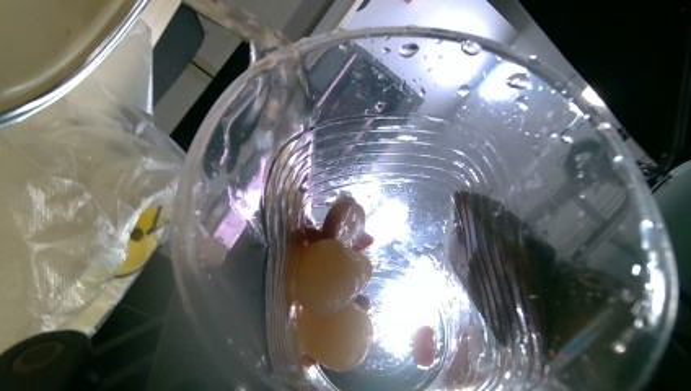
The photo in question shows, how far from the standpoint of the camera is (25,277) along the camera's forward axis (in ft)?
0.435

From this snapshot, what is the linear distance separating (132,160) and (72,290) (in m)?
0.069

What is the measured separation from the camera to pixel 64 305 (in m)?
0.145

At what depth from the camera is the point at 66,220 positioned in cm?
14.4

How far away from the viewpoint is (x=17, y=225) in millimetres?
130

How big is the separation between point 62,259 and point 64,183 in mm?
32

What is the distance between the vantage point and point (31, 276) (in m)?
0.134

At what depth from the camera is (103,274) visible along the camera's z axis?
0.516 feet

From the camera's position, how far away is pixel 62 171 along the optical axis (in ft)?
0.487

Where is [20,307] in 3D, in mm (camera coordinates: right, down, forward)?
(-122, 42, 133)

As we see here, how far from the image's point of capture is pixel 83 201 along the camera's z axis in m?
0.151

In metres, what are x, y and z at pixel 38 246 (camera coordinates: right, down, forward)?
(-0.118, 0.020, 0.135)

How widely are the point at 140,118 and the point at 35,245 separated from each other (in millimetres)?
146

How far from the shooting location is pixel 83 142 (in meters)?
0.167

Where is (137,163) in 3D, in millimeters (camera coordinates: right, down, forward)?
(-108, -16, 184)

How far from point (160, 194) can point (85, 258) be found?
0.160 feet
